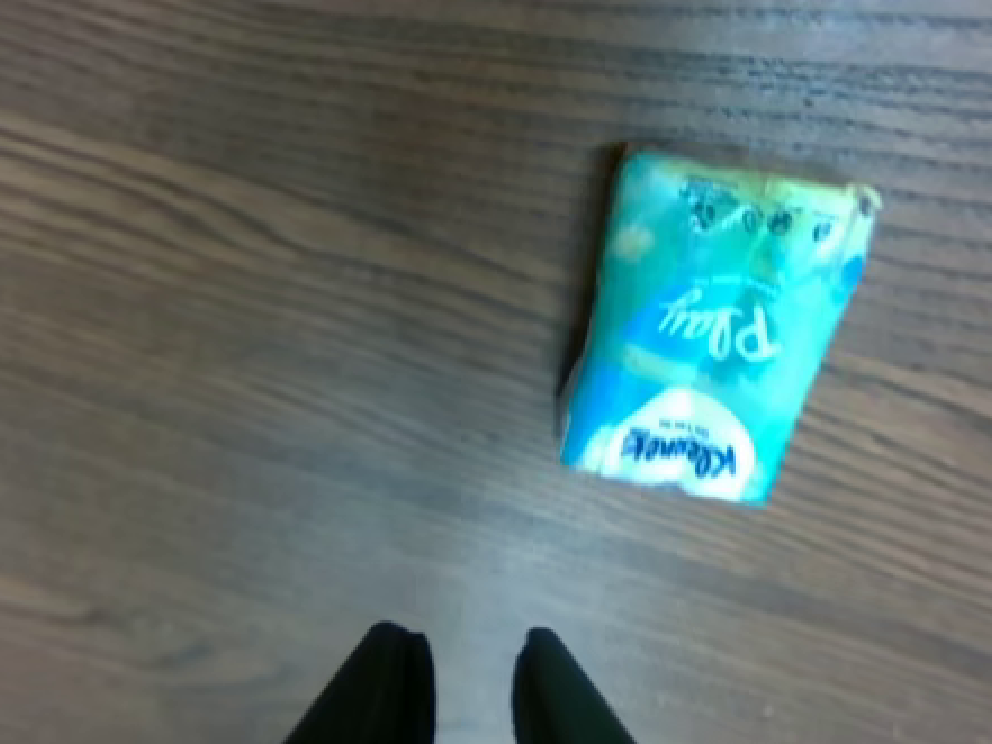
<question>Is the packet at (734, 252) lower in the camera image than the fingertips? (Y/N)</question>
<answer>N</answer>
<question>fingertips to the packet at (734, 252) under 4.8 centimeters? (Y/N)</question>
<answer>N</answer>
